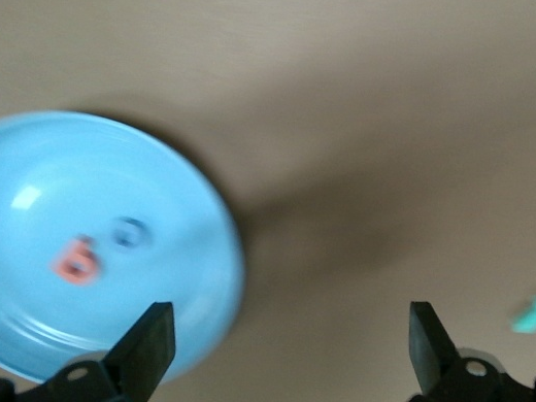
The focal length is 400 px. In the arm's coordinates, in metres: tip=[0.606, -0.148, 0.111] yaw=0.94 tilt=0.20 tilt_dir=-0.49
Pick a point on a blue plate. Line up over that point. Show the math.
Blue plate: at (105, 227)
Where the gripper would land: (298, 202)
Gap right in the picture: about -0.131 m
Gap up in the picture: about -0.011 m
Picture right, in the arm's axes = (cos(yaw), sin(yaw)) = (cos(0.94), sin(0.94)) = (0.590, 0.808)
Picture up, in the arm's axes = (-sin(yaw), cos(yaw)) = (-0.808, 0.590)
Move = gap right * picture right + gap up * picture up = -0.131 * (0.590, 0.808) + (-0.011) * (-0.808, 0.590) = (-0.068, -0.112) m
Target = tip + move = (0.606, -0.148) + (-0.068, -0.112) = (0.538, -0.260) m
Distance to move = sqrt((-0.068)^2 + (-0.112)^2) = 0.131 m
Already lined up (within 0.02 m)? 0.131 >= 0.02, so no
